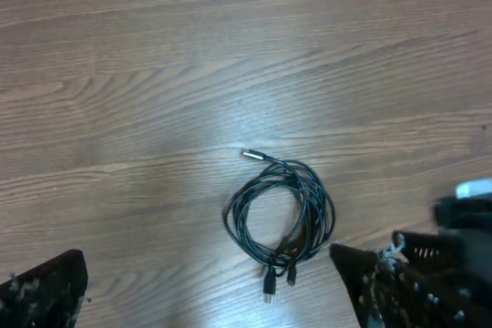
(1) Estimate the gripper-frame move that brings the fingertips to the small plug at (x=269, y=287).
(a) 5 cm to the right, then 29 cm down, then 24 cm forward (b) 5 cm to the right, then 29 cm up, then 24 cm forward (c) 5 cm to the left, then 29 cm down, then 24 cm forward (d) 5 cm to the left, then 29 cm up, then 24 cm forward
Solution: (a)
